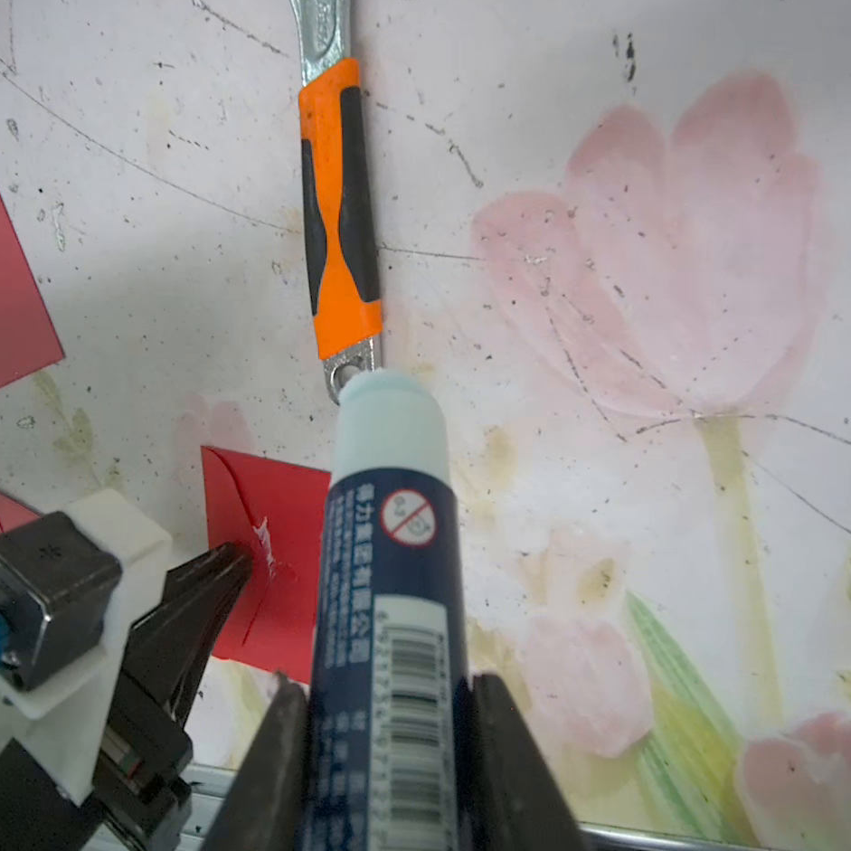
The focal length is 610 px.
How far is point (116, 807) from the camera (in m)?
0.21
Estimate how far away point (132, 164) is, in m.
0.27
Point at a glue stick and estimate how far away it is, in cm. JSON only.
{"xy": [384, 835], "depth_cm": 6.7}
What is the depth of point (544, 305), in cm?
21.6
